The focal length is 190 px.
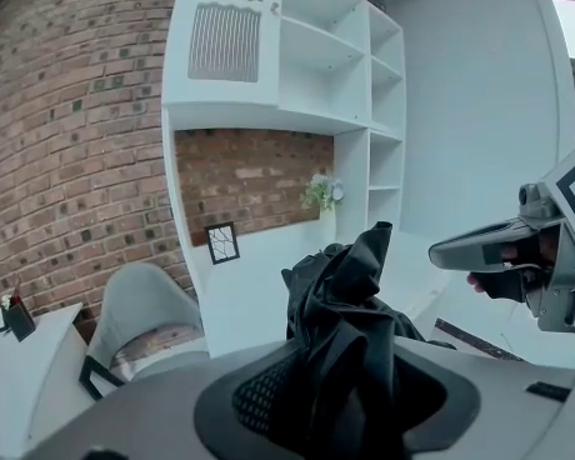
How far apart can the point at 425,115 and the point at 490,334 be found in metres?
1.509

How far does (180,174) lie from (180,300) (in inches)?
19.21

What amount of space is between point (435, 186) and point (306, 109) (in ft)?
3.183

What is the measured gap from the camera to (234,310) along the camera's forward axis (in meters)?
0.460

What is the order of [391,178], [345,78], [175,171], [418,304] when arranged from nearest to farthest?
[418,304] → [175,171] → [345,78] → [391,178]

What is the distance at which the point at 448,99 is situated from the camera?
767mm

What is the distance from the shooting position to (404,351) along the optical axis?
68 millimetres

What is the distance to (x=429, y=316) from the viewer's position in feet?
2.765

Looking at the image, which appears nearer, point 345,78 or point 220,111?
point 220,111

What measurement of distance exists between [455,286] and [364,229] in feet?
2.692

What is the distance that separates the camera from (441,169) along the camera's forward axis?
2.981 feet

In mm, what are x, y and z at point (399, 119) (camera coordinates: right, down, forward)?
(537, -585, 790)

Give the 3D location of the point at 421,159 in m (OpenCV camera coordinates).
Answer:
(0.851, -0.491, 1.011)

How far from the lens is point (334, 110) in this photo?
31.71 inches

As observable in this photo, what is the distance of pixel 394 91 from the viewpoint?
2.529 ft

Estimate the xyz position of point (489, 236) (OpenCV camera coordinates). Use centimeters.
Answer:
(17.2, 0.2, 10.7)

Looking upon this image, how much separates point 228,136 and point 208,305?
626mm

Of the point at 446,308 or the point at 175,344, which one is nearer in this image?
the point at 175,344

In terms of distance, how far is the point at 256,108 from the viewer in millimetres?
500

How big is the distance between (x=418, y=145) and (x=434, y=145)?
0.113 meters

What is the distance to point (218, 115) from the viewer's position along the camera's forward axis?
533 millimetres

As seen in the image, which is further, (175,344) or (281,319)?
(175,344)

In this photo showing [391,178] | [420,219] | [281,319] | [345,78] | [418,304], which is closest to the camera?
[281,319]
